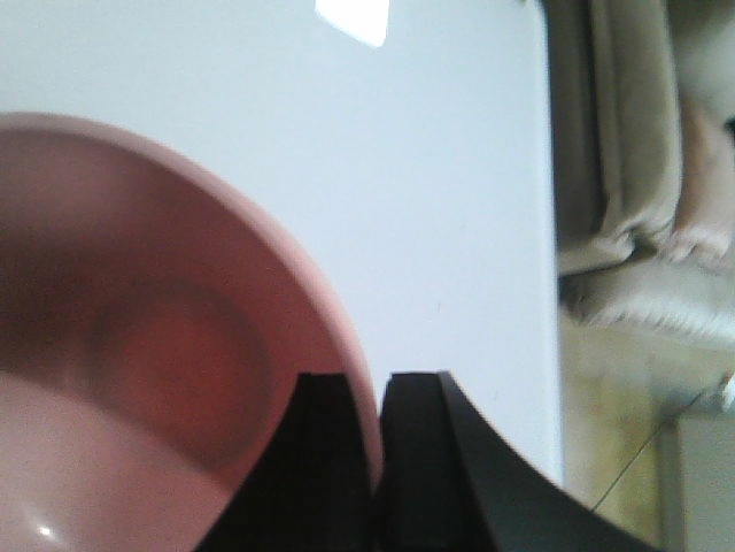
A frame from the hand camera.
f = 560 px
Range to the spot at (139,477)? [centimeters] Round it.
15 cm from the camera.

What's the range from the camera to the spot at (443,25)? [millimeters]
Close to 575 mm.

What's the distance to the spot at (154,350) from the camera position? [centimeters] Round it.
The camera is 16 cm from the spot at (154,350).

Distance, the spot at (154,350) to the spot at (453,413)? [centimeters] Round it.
Just about 10 cm.

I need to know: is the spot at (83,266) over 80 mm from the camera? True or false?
true

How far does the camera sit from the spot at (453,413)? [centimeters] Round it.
The camera is 9 cm from the spot at (453,413).

